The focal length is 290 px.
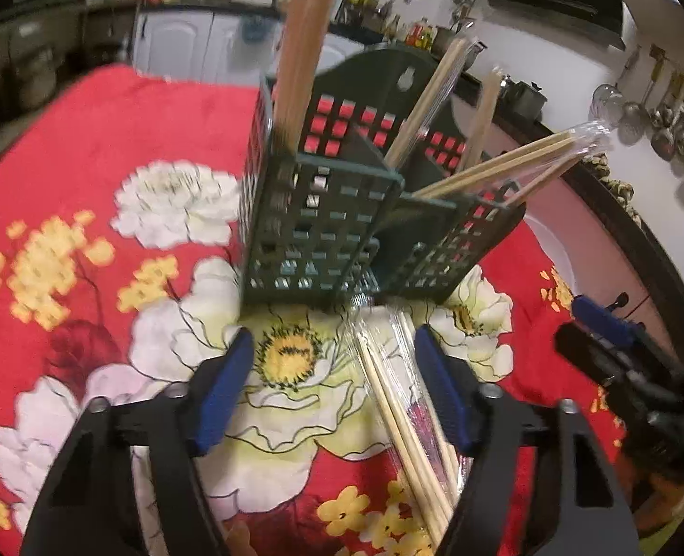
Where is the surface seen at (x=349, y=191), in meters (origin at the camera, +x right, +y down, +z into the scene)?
(0.003, -0.037, 0.123)

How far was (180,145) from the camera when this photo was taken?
242 millimetres

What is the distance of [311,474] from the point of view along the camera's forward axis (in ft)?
0.399

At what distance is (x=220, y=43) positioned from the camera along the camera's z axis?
100.6cm

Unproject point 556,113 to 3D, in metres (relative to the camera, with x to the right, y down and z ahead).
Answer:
(0.882, -0.641, 0.788)

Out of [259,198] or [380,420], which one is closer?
[259,198]

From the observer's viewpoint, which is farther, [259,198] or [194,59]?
[194,59]

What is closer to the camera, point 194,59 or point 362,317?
point 362,317

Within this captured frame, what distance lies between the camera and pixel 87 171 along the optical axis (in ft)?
0.579

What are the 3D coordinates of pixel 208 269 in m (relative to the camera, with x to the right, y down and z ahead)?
(-0.087, -0.005, 0.175)

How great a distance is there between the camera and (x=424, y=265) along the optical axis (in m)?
0.195

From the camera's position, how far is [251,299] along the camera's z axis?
0.164 meters

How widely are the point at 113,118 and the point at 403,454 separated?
0.446 meters

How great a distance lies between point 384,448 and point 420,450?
0.076ft

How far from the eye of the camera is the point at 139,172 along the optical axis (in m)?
0.200

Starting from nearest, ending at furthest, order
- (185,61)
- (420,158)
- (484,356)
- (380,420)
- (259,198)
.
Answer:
(259,198), (380,420), (420,158), (484,356), (185,61)

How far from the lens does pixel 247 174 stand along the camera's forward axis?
0.147m

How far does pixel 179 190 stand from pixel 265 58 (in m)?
1.429

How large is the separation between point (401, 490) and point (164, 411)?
0.136 meters

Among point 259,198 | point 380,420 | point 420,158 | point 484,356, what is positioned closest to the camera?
point 259,198

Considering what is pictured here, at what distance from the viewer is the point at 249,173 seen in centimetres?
14.2

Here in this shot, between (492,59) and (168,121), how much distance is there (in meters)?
1.585

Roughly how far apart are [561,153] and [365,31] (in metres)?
1.886
